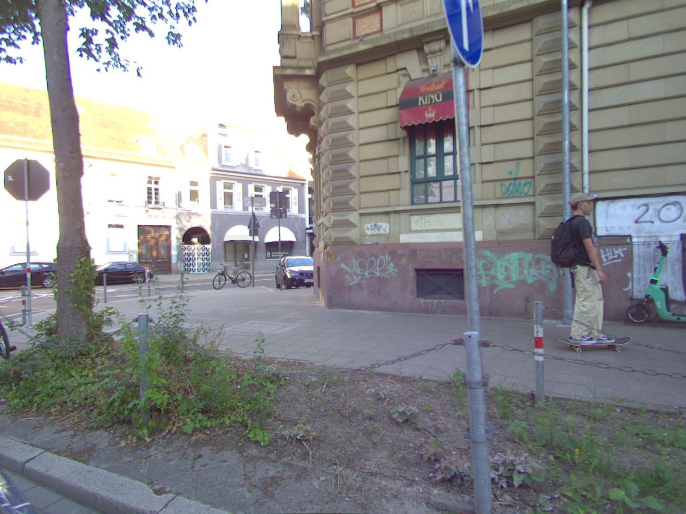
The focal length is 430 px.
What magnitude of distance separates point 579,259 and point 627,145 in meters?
2.83

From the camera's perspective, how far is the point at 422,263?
8012mm

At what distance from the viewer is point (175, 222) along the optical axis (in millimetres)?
32625

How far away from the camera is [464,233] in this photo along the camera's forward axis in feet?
25.5

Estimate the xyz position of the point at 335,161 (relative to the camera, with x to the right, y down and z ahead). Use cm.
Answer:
(-15, -192, 885)

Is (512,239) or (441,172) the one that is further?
(441,172)

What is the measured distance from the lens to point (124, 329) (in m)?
7.71

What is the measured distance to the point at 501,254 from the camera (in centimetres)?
738

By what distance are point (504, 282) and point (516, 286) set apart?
8.0 inches

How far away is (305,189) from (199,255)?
12295 millimetres

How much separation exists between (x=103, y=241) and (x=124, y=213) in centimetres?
245

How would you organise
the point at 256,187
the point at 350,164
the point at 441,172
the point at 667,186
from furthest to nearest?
the point at 256,187
the point at 350,164
the point at 441,172
the point at 667,186

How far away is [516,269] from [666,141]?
2.76 meters

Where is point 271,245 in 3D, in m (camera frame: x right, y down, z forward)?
(-7.51, -1.15, 44.42)

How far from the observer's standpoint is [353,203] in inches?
339

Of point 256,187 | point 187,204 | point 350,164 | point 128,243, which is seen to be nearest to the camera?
point 350,164

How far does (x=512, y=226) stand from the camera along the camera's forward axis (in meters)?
7.51

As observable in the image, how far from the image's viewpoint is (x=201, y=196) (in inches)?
1344

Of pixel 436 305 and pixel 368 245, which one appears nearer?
pixel 436 305

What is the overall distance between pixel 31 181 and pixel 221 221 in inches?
1042

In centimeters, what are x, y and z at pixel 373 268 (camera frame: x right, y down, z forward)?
(59, 23, 845)

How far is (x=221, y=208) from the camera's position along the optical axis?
35152 millimetres

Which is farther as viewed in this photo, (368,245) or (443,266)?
(368,245)
